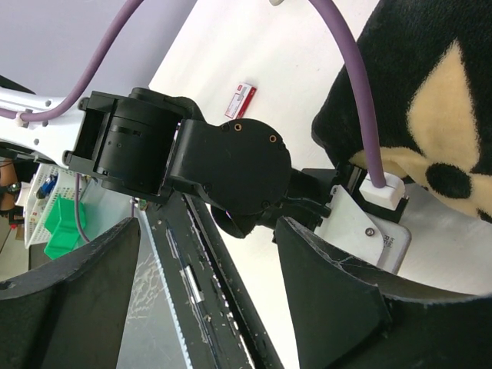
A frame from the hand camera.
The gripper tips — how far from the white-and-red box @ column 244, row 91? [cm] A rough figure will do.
45
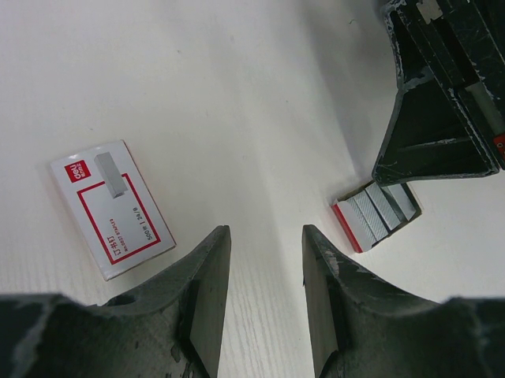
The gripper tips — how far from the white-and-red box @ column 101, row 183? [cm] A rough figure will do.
10
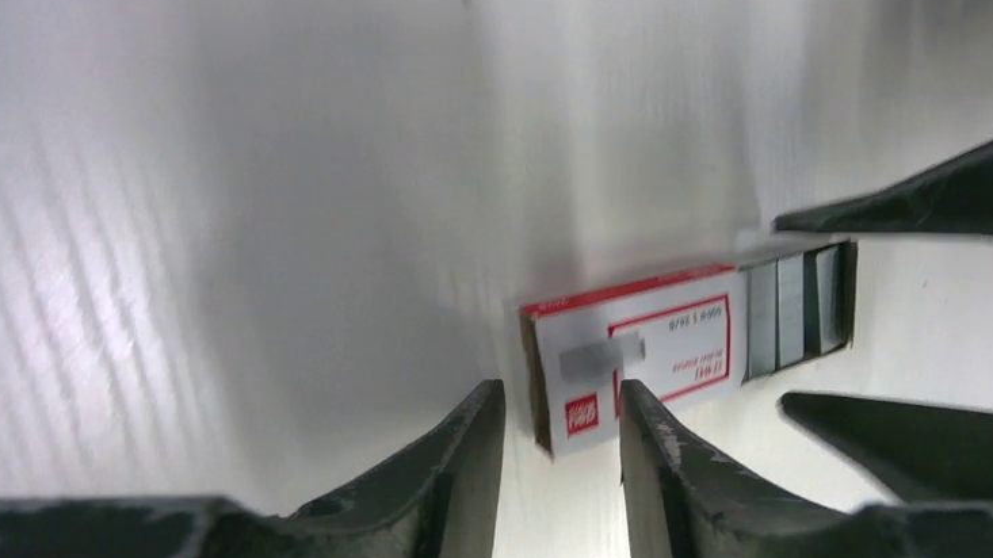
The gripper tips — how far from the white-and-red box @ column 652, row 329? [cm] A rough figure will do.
3
